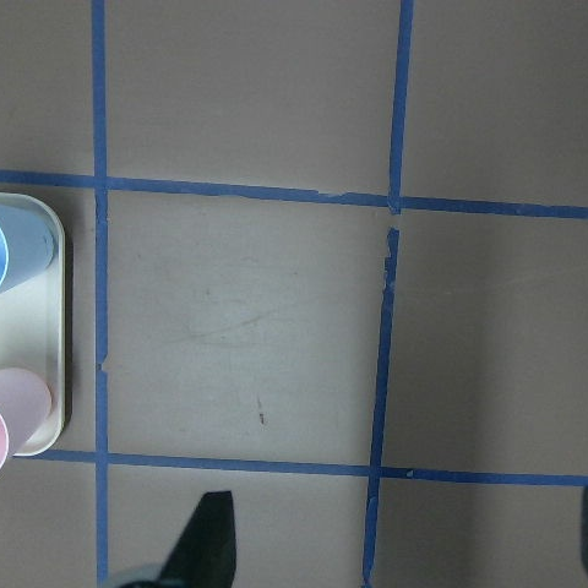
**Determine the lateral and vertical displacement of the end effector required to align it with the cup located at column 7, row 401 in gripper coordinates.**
Left: 27.7 cm, down: 5.0 cm

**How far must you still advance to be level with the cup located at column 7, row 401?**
Approximately 25.5 cm

